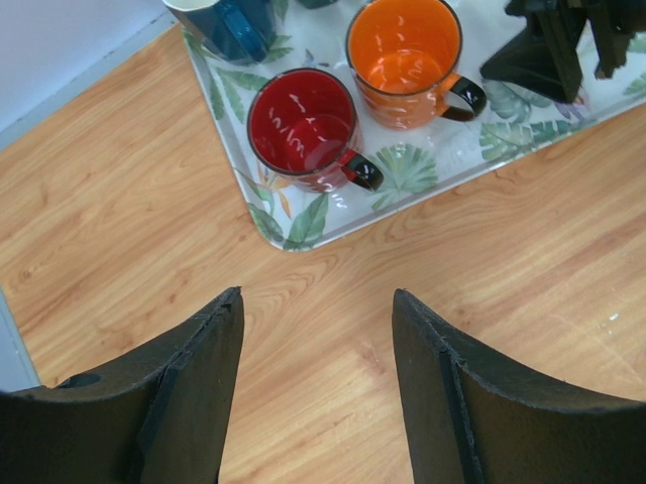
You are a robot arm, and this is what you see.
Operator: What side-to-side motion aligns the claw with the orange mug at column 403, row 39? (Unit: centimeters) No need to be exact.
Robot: right: 7
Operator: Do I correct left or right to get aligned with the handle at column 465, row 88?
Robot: right
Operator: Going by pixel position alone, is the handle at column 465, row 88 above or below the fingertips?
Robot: above
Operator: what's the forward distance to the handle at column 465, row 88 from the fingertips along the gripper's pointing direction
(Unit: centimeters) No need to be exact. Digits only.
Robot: 23
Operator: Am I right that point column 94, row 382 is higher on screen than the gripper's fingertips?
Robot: no
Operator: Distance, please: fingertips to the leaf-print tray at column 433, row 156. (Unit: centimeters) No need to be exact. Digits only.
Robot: 30
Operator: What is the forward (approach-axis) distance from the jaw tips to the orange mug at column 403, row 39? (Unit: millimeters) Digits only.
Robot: 291
